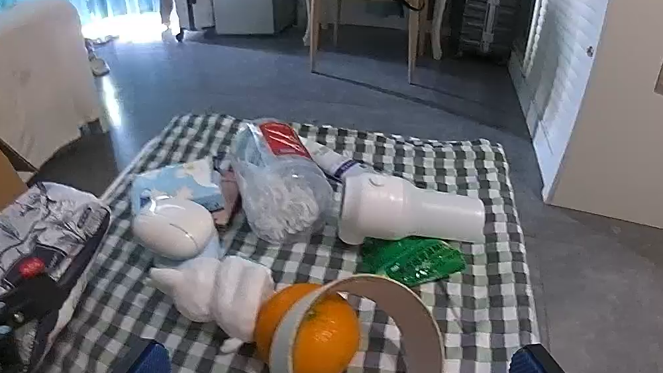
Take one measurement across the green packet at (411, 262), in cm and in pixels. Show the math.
Actual size ~ 7.3 cm
Edge pixels: (360, 262), (465, 262)
Size in the image = 465 - 360 = 105 px
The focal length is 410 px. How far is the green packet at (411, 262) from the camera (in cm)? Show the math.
Distance = focal length * actual size / size in the image = 410 * 7.3 / 105 = 28.5 cm
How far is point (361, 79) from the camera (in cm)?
174.7
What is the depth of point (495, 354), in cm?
22.7
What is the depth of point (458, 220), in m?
0.273
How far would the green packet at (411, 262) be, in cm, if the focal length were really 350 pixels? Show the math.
Distance = focal length * actual size / size in the image = 350 * 7.3 / 105 = 24.3 cm
